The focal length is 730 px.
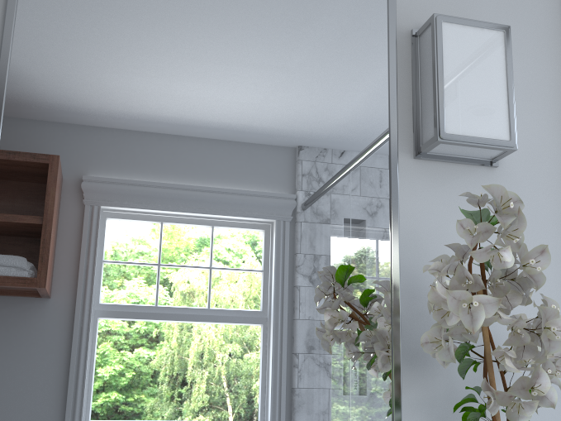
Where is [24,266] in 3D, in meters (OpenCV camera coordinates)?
(-0.39, 0.09, 1.14)

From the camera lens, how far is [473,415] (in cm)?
110

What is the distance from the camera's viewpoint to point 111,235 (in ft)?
3.88

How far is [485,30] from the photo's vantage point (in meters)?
1.37

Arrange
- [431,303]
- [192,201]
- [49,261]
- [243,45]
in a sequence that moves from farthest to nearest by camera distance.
[243,45]
[192,201]
[49,261]
[431,303]

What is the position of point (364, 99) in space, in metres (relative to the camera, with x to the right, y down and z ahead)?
(0.16, -0.20, 1.35)

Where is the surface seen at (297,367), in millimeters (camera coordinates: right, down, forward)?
(29, 258, 1204)

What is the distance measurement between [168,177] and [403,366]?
52cm

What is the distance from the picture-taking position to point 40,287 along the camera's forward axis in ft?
3.73

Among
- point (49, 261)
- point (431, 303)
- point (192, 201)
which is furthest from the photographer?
point (192, 201)

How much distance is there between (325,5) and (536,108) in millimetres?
481

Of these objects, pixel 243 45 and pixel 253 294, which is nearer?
pixel 253 294

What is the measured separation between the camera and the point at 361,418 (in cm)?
121

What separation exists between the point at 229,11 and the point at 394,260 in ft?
1.76

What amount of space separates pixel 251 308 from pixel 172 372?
0.16 metres

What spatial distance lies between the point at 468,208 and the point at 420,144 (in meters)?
0.15

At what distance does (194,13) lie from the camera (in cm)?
130

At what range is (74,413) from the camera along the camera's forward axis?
1.11 metres

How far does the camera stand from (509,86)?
1354mm

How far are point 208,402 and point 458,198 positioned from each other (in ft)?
1.96

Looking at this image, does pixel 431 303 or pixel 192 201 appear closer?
pixel 431 303

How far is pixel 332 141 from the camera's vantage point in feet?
4.31
